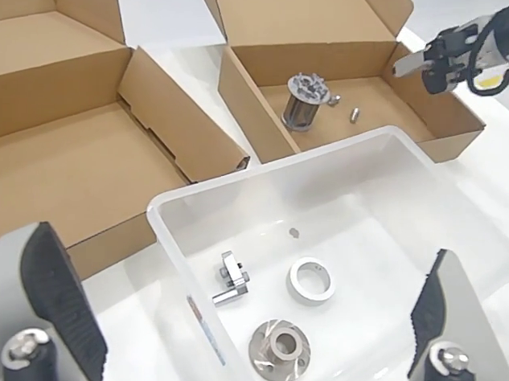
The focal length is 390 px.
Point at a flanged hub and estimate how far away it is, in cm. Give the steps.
Location: (282, 350)
Opposite edges: (250, 337), (307, 366)
Size in pixels = sqrt((307 - 250)**2 + (366 - 337)**2) = 64 px
True size ~ 5.8 cm
Distance = focal length * true size / size in pixels = 390 * 5.8 / 64 = 35.3 cm
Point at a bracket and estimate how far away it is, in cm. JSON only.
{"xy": [231, 281], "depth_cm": 36.9}
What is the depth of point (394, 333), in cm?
39.5
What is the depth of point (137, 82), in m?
0.454
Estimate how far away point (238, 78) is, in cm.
47.5
